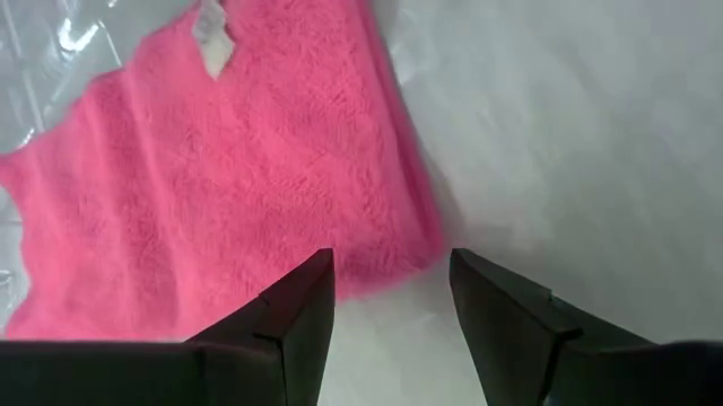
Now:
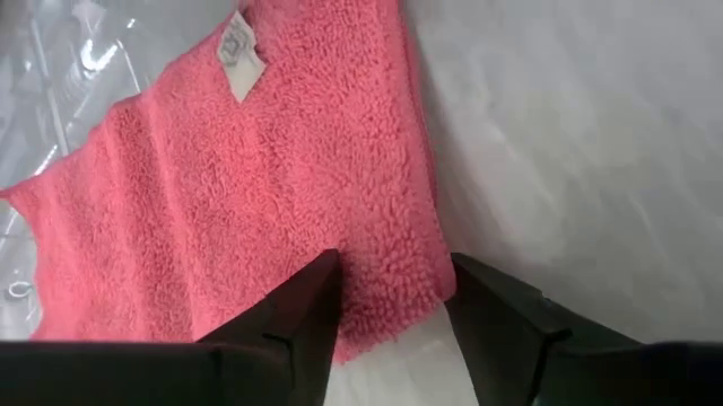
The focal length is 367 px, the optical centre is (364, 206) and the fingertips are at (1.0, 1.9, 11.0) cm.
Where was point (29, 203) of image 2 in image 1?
[13, 177]
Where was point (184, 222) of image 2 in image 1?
[166, 190]
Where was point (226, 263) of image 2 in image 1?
[205, 227]
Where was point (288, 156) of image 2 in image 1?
[262, 128]
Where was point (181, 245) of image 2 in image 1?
[164, 212]
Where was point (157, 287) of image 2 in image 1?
[143, 252]
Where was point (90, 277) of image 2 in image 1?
[77, 246]
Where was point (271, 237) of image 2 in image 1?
[246, 201]
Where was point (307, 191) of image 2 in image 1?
[283, 159]
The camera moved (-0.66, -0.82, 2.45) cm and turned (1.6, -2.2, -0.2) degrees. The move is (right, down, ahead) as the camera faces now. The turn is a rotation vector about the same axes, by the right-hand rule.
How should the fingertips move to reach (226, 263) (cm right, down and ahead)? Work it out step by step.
Match in image 1: (205, 227)
Lens distortion: small
With the camera's turn undone = (205, 227) rotated by (-1.6, 2.2, 0.2) degrees = (221, 236)
Parallax in y = 236 - 263 = -27 px
Pixels from centre = 236 - 206 = 30 px
Depth = (focal length × move down - pixels from centre × move ahead) / parallax = (367 × (-0.82) - 30 × 2.45) / (-27) = (-300.94 - 73.5) / (-27) = -374.44 / (-27) = 13.9 cm
Right of the camera = (x - centre x) × depth / focal length = (226 - 364) × 13.9 / 367 = -5.2 cm
Down from the camera = (y - centre y) × depth / focal length = (263 - 206) × 13.9 / 367 = 2.2 cm
From the fingertips = (right, down, depth) - fingertips = (-5.2, 2.2, 13.9) - (1.0, 1.9, 11.0) = (-6.2, 0.3, 2.9) cm
Would the fingertips close on that exact spot? no
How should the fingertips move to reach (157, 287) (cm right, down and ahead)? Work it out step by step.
Match in image 1: (143, 252)
Lens distortion: small
With the camera's turn undone = (143, 252) rotated by (-1.6, 2.2, 0.2) degrees = (161, 261)
Parallax in y = 261 - 287 = -26 px
Pixels from centre = 261 - 206 = 55 px
Depth = (focal length × move down - pixels from centre × move ahead) / parallax = (367 × (-0.82) - 55 × 2.45) / (-26) = (-300.94 - 134.75) / (-26) = -435.69 / (-26) = 16.8 cm
Right of the camera = (x - centre x) × depth / focal length = (157 - 364) × 16.8 / 367 = -9.5 cm
Down from the camera = (y - centre y) × depth / focal length = (287 - 206) × 16.8 / 367 = 3.7 cm
From the fingertips = (right, down, depth) - fingertips = (-9.5, 3.7, 16.8) - (1.0, 1.9, 11.0) = (-10.5, 1.8, 5.8) cm
Would the fingertips close on that exact spot? no
